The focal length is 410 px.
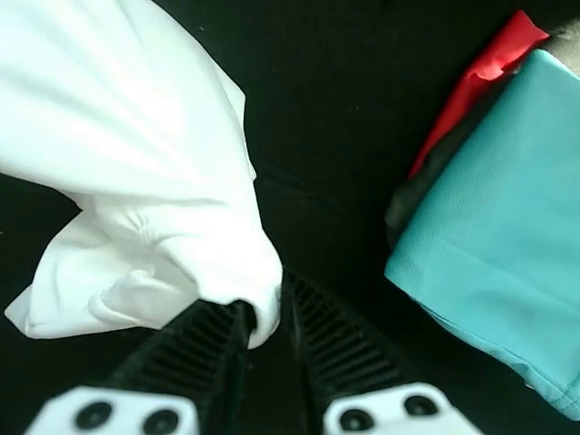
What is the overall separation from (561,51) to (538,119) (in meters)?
0.068

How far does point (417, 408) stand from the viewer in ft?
0.248

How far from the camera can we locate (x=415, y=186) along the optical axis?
23.4 centimetres

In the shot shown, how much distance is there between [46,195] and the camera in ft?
0.801

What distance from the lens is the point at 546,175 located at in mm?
209

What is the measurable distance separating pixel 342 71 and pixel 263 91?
5.0 cm

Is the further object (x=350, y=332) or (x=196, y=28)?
(x=196, y=28)

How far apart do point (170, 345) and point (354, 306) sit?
0.663ft

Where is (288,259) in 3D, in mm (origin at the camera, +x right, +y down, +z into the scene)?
(2, 32, 268)

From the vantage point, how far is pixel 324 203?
0.868 feet

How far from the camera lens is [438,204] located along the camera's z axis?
214 millimetres

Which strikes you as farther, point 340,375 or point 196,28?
point 196,28

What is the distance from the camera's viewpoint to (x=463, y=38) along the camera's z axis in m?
0.256

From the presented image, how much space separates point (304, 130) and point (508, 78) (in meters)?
0.118

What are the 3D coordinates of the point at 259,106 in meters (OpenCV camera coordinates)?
(-0.016, -0.064, 0.250)

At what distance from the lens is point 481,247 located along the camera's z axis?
21.1 cm

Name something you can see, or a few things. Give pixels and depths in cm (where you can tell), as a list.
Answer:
- teal shirt (498,236): 21.1 cm
- white shirt (137,154)
